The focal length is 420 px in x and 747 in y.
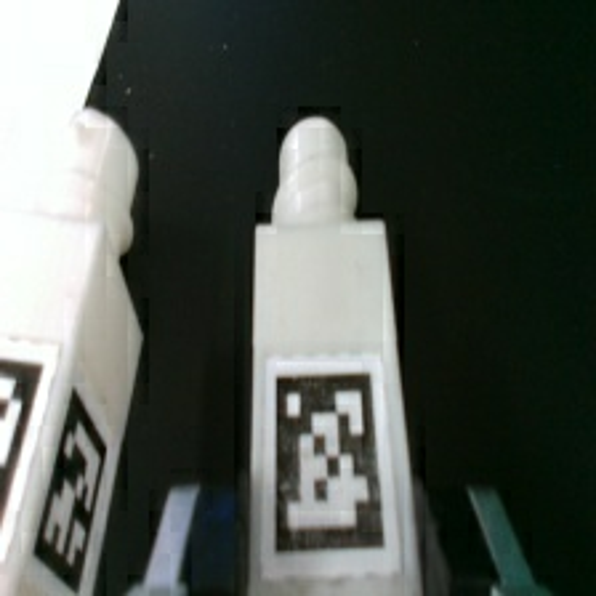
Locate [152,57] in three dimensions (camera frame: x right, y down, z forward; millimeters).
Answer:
(-57, -51, 161)

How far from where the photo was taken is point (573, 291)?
130 millimetres

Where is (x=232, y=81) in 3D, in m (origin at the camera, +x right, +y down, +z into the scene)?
(-0.026, -0.045, 0.157)

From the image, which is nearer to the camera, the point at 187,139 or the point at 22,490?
the point at 22,490

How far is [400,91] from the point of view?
15.7cm

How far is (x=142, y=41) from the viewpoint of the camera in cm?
16.3

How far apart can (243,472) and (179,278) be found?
4.1cm

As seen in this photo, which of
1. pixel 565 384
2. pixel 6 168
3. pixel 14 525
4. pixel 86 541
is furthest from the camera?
pixel 6 168

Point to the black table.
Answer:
(480, 160)

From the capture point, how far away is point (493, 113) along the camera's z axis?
0.154m

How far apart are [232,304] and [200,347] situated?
12mm

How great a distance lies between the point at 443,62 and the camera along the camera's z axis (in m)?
0.163

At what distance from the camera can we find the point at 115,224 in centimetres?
11.2

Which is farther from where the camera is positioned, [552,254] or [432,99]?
[432,99]

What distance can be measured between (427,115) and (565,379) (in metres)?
0.067

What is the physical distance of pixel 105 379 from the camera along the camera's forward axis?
0.101 m

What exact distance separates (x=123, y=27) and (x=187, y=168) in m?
0.052

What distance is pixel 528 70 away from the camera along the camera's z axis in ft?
0.532
